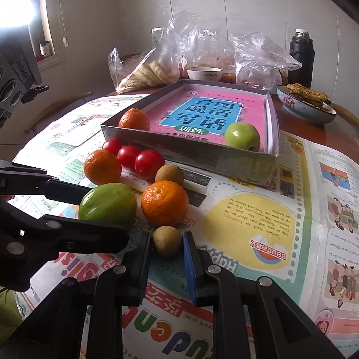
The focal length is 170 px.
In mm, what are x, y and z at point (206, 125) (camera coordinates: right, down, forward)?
(42, -83, 251)

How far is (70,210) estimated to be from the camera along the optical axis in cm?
15.4

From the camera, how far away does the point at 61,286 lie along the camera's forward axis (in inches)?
2.08

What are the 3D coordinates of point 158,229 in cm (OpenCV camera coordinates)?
(-1.5, 3.6, 11.7)

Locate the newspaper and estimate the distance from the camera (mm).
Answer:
(252, 226), 135 mm

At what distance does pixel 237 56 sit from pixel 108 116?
418 millimetres

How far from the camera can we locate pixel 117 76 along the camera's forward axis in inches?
19.01

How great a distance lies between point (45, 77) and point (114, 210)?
1143 mm

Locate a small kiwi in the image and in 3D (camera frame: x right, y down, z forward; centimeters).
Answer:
[166, 241], at (-0.8, 4.1, 10.8)

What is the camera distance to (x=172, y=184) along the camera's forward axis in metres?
0.14

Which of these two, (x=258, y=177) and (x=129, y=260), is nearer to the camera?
(x=129, y=260)

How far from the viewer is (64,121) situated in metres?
0.38

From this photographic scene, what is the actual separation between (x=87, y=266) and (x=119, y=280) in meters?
0.07

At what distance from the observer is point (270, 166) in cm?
14.6

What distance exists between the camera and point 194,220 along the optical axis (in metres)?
0.14

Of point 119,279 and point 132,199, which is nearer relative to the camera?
point 119,279

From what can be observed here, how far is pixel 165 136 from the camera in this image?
17.4 centimetres

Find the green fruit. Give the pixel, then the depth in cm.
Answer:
(107, 204), 11.7 cm

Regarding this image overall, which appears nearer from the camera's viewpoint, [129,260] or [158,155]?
[129,260]

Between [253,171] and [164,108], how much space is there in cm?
22.4
